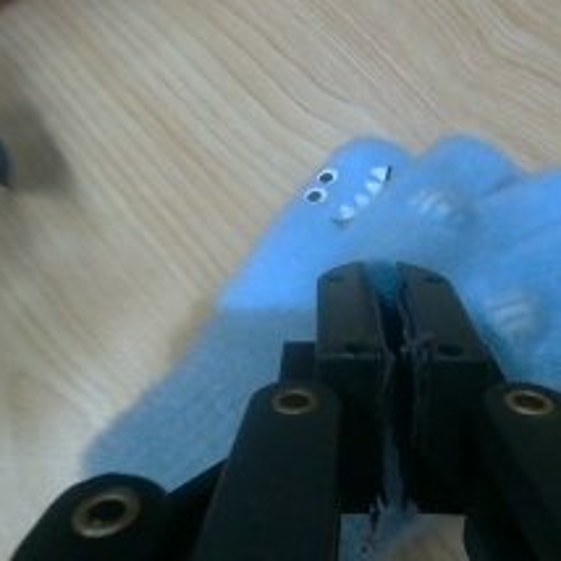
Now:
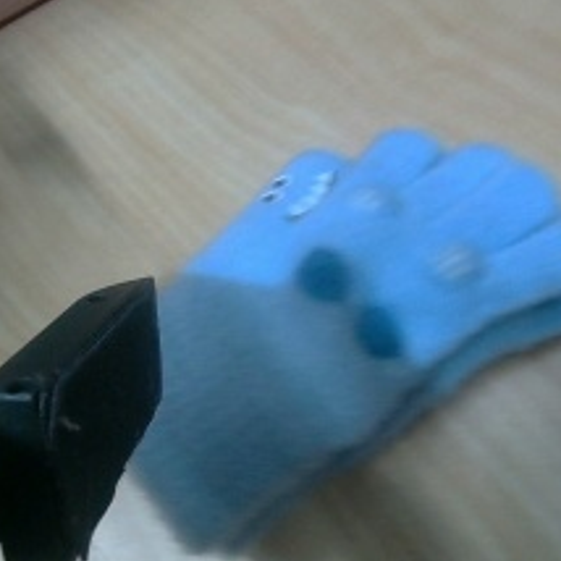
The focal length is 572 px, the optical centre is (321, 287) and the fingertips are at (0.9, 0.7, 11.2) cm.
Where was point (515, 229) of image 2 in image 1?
out of view
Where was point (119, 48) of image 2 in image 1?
[152, 27]
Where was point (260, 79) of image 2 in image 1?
[308, 70]
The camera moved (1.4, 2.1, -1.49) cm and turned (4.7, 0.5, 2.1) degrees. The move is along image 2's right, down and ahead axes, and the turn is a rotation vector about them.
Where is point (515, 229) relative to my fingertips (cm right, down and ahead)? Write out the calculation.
Match in image 1: out of view, so can't triangulate
Depth by eye ≈ 14.6 cm
Right of the camera = (x − centre x) × depth ÷ focal length = (515 − 321) × 14.6 ÷ 572 = 5.0 cm
Down from the camera = (y − centre y) × depth ÷ focal length = (229 − 287) × 14.6 ÷ 572 = -1.5 cm
From the fingertips = (right, down, depth) − fingertips = (5.0, -1.5, 14.6) − (0.9, 0.7, 11.2) = (4.1, -2.2, 3.4) cm
Between the fingers? no
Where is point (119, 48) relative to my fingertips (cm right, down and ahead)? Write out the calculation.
Match in image 1: (152, 27)
Lens distortion: small
Corrected for the turn = (152, 27) rotated by (-4.7, -0.5, -2.1) degrees = (144, 87)
Shift in y = 87 − 48 = 39 px
Pixels from centre = 87 − 287 = -200 px
Depth = (focal length × move down − pixels from centre × move ahead) ÷ shift = (572 × 2.1 − (-200) × (-1.49)) ÷ 39 = (1201.2 − 298) ÷ 39 = 903.2 ÷ 39 = 23.2 cm
Right of the camera = (x − centre x) × depth ÷ focal length = (119 − 321) × 23.2 ÷ 572 = -8.2 cm
Down from the camera = (y − centre y) × depth ÷ focal length = (48 − 287) × 23.2 ÷ 572 = -9.7 cm
From the fingertips = (right, down, depth) − fingertips = (-8.2, -9.7, 23.2) − (0.9, 0.7, 11.2) = (-9.1, -10.4, 12.0) cm
Between the fingers? no
